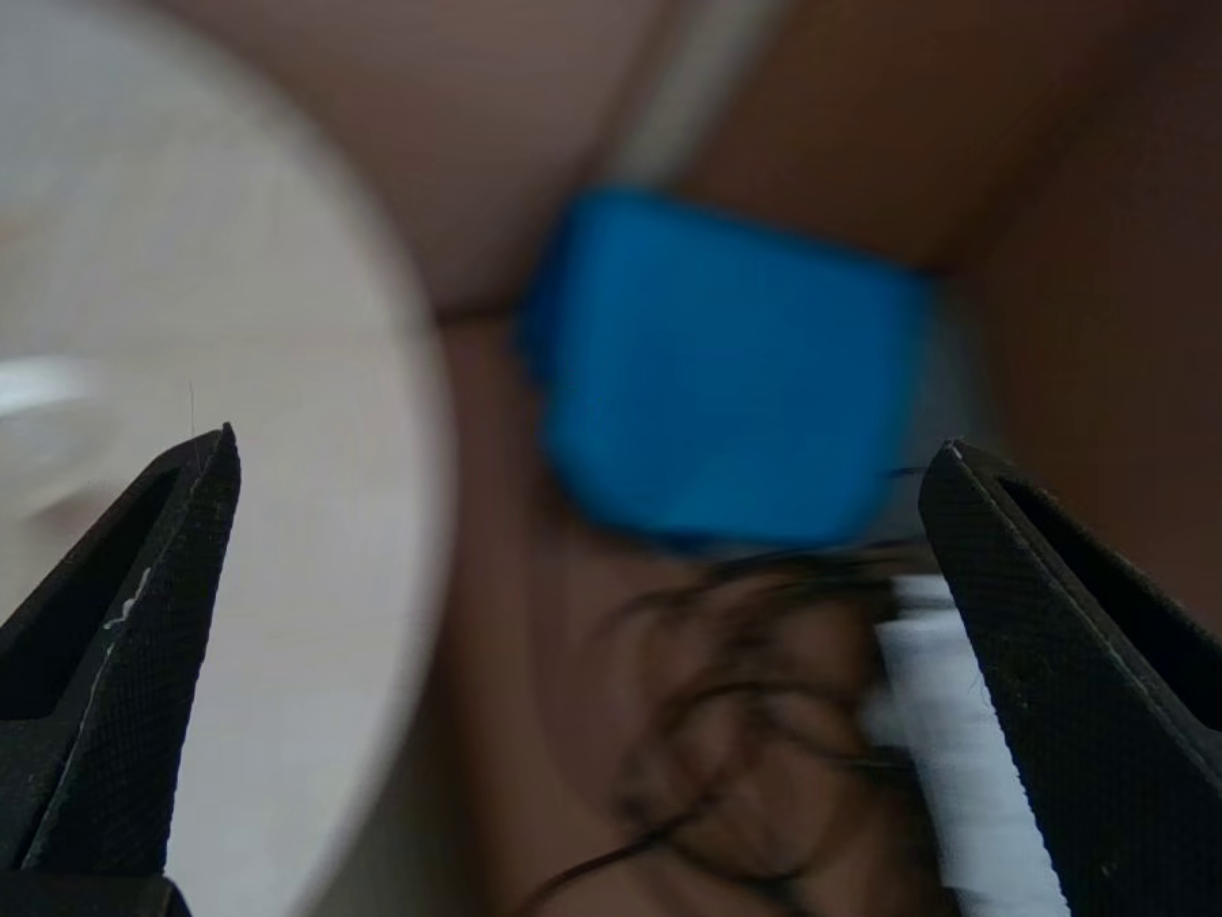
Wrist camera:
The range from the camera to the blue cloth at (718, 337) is 65.6 centimeters.
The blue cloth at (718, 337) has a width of 32.3 centimeters.
